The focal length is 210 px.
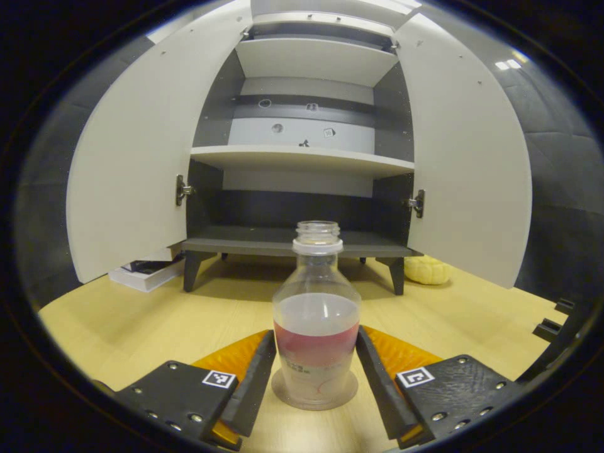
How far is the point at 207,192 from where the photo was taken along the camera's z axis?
18.15 inches

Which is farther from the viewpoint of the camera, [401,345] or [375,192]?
[375,192]

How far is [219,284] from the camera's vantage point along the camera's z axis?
0.447 m

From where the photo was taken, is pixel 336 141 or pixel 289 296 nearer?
pixel 289 296

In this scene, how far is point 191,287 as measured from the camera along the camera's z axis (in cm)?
39.0

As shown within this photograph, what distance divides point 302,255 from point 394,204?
418 mm

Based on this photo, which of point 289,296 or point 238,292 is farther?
point 238,292

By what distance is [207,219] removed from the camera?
0.481 metres

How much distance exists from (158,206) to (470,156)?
19.71 inches

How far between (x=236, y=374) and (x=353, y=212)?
0.589 metres

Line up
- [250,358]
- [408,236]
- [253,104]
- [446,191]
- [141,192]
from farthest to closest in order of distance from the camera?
[253,104]
[408,236]
[446,191]
[141,192]
[250,358]

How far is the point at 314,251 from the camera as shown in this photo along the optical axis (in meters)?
0.117

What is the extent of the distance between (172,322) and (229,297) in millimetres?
148

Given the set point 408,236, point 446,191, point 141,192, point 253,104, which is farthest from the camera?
point 253,104

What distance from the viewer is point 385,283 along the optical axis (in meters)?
0.473

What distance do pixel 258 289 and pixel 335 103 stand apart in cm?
71.2

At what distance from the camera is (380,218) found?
53.8 cm

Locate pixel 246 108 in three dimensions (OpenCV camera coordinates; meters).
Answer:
(-0.195, -0.463, 0.567)

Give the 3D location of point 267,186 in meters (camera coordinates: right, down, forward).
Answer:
(-0.104, -0.134, 0.578)

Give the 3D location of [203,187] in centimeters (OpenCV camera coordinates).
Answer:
(-23.8, -10.6, 43.7)

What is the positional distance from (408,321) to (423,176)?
0.323m

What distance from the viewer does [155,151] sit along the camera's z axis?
22.9 cm

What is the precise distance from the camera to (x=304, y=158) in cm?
37.4
